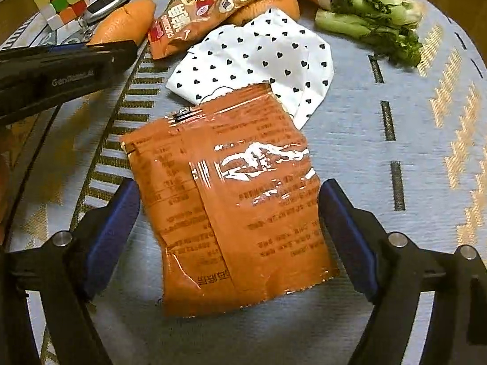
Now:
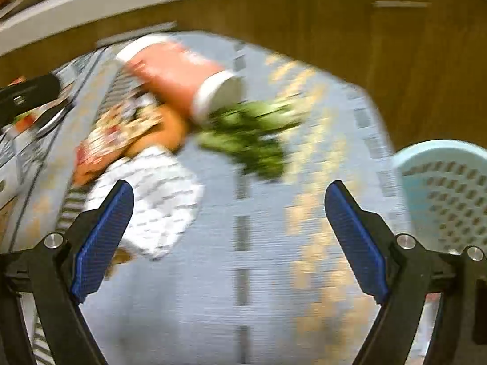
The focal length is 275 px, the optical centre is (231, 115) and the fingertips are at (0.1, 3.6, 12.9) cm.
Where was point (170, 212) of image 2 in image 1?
[300, 87]
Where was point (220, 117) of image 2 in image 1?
out of view
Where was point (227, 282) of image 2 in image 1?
[377, 177]
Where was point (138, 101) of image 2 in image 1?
out of view
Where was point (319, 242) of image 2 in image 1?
[464, 140]
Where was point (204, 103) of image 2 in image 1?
out of view
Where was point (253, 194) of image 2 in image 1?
[389, 81]
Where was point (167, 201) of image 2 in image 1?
[294, 74]
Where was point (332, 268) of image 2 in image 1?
[478, 170]
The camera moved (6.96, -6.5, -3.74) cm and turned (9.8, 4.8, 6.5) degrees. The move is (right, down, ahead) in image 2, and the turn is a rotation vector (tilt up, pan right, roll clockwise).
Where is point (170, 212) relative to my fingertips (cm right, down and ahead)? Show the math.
Match in image 1: (300, 87)
Lens distortion: small
Corrected for the turn = (300, 87) rotated by (-9.8, -4.8, -6.5) degrees = (275, 128)
Shift in x = 275 − 170 = 105 px
Pixels from centre = 275 − 231 = 44 px
Depth = (focal length × move right − pixels from centre × move ahead) / shift = (275 × 6.96 − 44 × (-3.74)) / 105 = (1914 − (-164.56)) / 105 = 2078.56 / 105 = 19.8 cm
Right of the camera ≈ -4.7 cm
Down from the camera ≈ 7.4 cm
From the fingertips = (right, down, depth) − fingertips = (-4.7, 7.4, 19.8) − (0.1, 3.6, 12.9) = (-4.8, 3.8, 6.9) cm
Would the fingertips close on that exact spot? no
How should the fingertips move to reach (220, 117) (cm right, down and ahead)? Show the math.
Match in image 1: out of view, so can't triangulate
Depth ≈ 23.3 cm
Right of the camera = (x − centre x) × depth / focal length = (220 − 231) × 23.3 / 275 = -0.9 cm
Down from the camera = (y − centre y) × depth / focal length = (117 − 115) × 23.3 / 275 = 0.2 cm
From the fingertips = (right, down, depth) − fingertips = (-0.9, 0.2, 23.3) − (0.1, 3.6, 12.9) = (-1.0, -3.4, 10.4) cm
Would the fingertips close on that exact spot? no
